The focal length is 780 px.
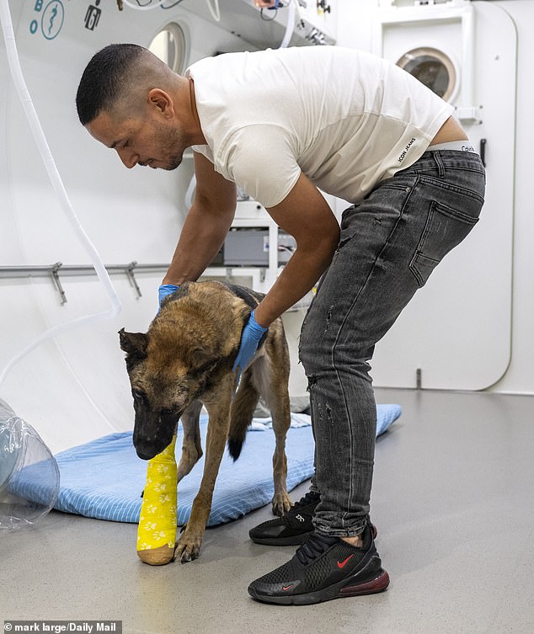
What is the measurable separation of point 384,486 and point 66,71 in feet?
7.46

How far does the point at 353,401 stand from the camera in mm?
1965

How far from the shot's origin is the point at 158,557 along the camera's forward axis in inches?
86.0

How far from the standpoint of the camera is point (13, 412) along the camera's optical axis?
8.93 ft

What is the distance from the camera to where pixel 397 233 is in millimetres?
1938

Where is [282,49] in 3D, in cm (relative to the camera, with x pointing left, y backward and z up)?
(-4, -195, 67)

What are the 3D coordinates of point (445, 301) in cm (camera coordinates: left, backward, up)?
(-125, -544, 11)

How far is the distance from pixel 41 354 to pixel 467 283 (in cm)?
312

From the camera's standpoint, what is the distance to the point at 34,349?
131 inches

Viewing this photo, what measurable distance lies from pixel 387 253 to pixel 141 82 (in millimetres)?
720

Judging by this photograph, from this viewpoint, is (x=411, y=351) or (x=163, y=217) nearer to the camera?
(x=163, y=217)

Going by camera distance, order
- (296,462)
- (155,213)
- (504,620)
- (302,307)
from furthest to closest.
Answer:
1. (302,307)
2. (155,213)
3. (296,462)
4. (504,620)

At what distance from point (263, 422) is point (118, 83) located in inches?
96.2

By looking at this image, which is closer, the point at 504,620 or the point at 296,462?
the point at 504,620

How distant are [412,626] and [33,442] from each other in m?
1.42

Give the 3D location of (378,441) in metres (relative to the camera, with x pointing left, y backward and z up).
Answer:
(-0.54, -3.76, -0.60)

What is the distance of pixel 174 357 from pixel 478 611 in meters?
1.01

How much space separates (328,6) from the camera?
5.27m

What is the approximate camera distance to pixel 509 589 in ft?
6.67

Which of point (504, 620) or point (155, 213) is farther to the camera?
point (155, 213)

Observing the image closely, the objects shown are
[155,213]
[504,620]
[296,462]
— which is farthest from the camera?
[155,213]

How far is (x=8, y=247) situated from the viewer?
3232mm

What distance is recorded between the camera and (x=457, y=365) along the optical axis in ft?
17.9
